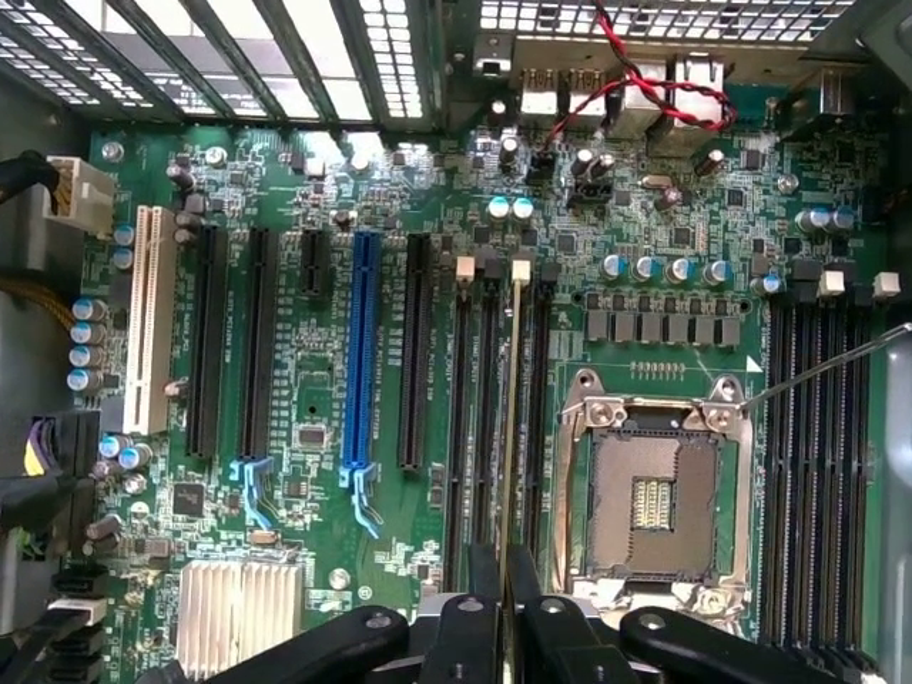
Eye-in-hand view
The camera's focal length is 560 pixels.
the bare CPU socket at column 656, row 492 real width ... 48 mm
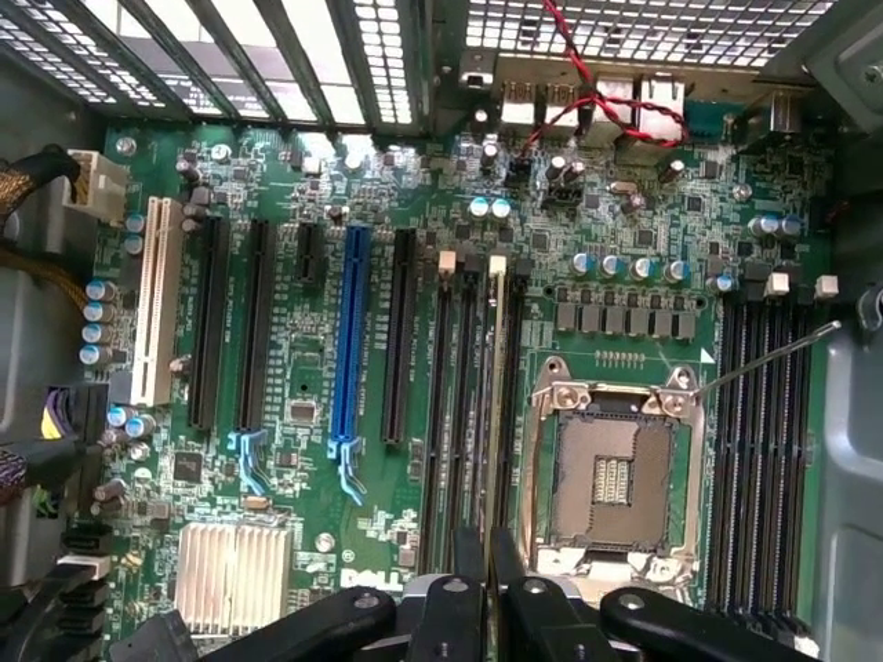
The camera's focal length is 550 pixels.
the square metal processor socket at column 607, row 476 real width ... 48 mm
